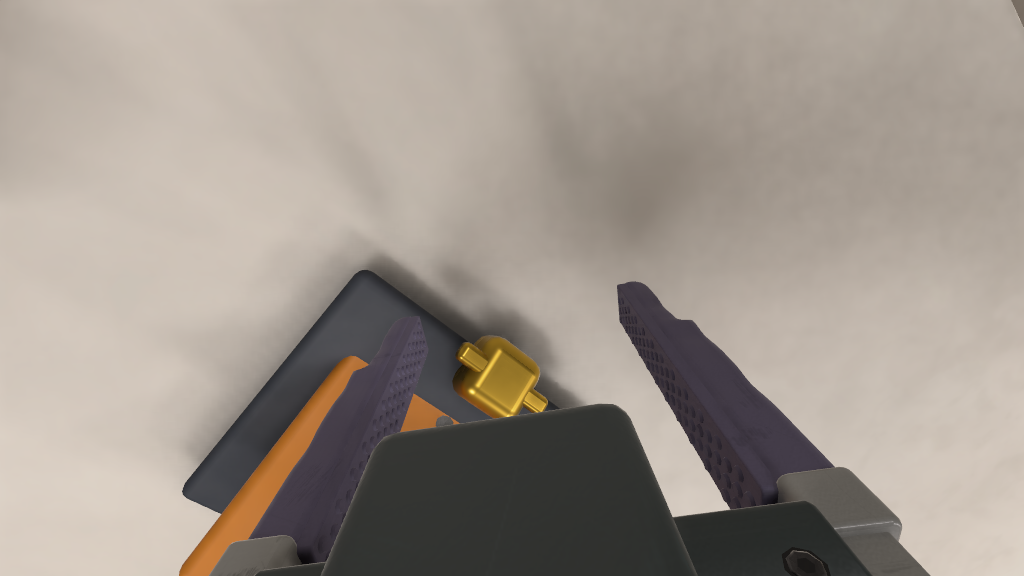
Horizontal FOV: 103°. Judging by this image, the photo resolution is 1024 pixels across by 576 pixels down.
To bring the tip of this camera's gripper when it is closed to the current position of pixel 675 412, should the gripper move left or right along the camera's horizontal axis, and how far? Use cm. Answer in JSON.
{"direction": "right", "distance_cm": 4.2}

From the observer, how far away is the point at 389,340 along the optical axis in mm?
148

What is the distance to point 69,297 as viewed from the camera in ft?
0.643

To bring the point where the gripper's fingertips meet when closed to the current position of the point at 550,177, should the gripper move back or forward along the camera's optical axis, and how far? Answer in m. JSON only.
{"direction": "forward", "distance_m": 0.028}

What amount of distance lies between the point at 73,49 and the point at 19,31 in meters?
0.018

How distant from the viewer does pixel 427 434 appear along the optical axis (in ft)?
0.159

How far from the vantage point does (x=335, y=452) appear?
96 millimetres

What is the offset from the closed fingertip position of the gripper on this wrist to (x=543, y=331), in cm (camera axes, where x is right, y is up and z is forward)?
(1.4, -1.2, 5.7)

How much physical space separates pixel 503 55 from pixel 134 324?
0.727ft

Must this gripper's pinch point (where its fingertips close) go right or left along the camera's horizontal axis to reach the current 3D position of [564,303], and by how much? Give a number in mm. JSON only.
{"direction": "right", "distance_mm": 25}

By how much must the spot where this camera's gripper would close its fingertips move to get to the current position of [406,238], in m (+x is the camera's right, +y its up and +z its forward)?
(-0.055, 0.037, 0.032)

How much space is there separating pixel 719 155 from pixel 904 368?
19.5cm

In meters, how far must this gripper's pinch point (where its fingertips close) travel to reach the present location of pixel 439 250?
0.062

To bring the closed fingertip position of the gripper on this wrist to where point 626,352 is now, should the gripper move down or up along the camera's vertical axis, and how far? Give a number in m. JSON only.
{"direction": "down", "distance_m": 0.025}

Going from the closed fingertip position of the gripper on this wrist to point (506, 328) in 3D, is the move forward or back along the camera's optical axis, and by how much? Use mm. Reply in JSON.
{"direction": "forward", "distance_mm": 54}

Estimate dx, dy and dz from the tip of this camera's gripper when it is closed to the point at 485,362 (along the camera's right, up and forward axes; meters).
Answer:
(-0.016, -0.023, 0.024)

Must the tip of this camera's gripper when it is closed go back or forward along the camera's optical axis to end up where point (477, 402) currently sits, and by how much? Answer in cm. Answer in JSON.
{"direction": "forward", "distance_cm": 2.4}

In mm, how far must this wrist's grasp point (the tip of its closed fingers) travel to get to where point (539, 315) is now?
55

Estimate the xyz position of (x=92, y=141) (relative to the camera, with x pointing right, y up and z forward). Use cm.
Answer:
(-17.9, 6.2, 17.4)

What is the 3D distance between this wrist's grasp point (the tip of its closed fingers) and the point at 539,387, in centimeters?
8.5
